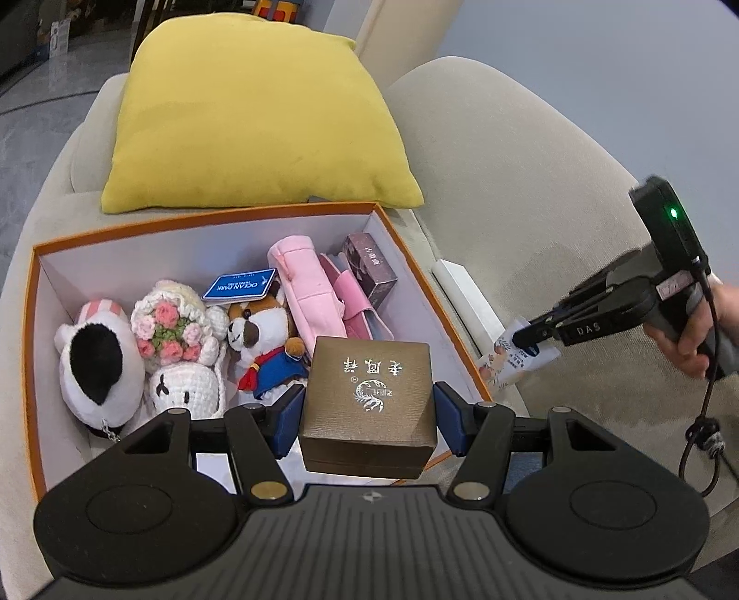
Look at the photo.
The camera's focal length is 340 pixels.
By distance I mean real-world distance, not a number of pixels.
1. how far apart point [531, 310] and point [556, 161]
20.4 centimetres
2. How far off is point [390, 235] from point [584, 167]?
29.3 centimetres
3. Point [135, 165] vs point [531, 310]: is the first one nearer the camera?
Yes
